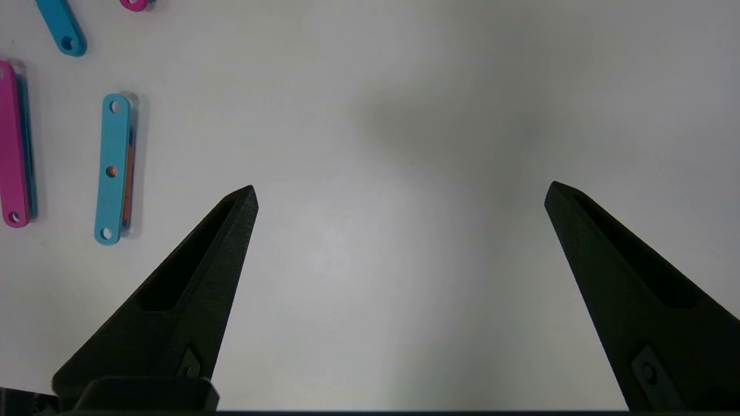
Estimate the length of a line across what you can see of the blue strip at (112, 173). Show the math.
Real size: about 11.8 cm
Edge pixels: (108, 245), (118, 94)
Size in the image = sqrt((118 - 108)^2 + (245 - 94)^2) = 151 px
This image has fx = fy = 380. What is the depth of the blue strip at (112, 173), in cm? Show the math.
Distance = focal length * real size / size in the image = 380 * 11.8 / 151 = 29.7 cm
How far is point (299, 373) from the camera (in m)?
0.32
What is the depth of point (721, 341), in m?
0.07
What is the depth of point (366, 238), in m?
0.30
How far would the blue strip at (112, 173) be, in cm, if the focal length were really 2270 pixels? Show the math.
Distance = focal length * real size / size in the image = 2270 * 11.8 / 151 = 177.4 cm
